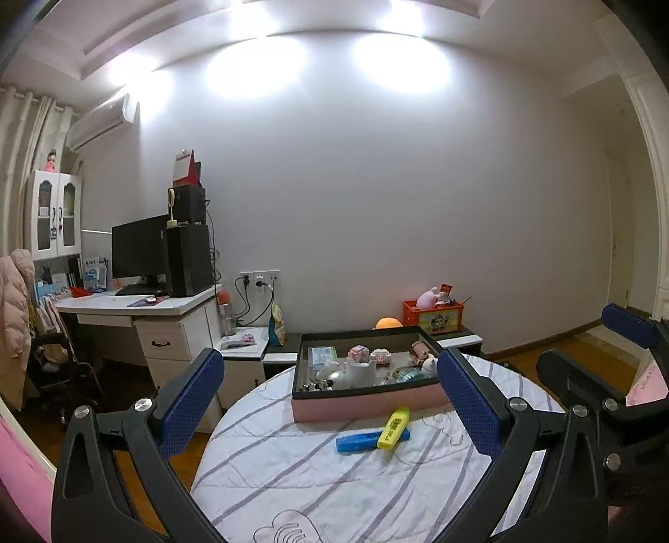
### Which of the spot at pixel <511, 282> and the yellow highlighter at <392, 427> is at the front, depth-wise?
yellow highlighter at <392, 427>

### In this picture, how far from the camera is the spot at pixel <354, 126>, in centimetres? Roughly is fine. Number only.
140

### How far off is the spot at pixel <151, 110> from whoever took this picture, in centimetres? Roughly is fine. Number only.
132

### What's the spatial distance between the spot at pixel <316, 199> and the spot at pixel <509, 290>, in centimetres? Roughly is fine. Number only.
153

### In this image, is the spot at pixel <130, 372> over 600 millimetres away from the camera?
Yes.

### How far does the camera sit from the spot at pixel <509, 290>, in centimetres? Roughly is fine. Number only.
157

